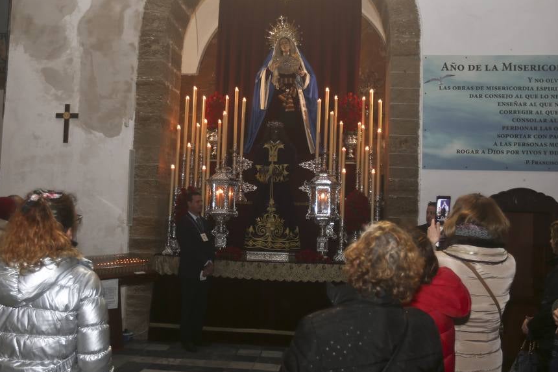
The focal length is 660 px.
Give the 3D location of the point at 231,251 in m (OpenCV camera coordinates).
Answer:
(-0.49, 0.67, 6.78)

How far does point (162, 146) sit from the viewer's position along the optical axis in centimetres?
711

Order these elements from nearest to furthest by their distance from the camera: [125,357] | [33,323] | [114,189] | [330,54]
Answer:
[33,323], [125,357], [114,189], [330,54]

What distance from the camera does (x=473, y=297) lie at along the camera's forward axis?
2.48m

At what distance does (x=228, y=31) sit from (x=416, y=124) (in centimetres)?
387

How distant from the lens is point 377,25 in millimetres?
11379

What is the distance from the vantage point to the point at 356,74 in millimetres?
9144

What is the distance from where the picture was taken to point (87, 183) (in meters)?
7.09

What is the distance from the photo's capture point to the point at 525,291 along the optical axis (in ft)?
18.2

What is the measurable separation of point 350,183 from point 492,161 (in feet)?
6.99

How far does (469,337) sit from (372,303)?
961 millimetres

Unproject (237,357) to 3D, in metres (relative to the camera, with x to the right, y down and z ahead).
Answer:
(-0.38, 1.57, 6.04)

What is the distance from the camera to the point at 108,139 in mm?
7092

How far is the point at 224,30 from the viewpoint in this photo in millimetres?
9534

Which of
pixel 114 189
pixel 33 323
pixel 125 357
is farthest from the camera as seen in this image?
pixel 114 189

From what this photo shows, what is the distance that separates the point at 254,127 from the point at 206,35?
13.0 ft

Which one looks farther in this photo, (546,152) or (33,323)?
(546,152)

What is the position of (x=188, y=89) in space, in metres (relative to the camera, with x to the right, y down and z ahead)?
(-1.59, -1.71, 11.64)

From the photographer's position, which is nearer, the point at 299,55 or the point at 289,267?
the point at 289,267

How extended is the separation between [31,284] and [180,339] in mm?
4380

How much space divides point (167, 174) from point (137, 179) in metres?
0.40

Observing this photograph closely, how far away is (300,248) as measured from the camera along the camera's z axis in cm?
740

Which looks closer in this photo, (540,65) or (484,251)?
(484,251)
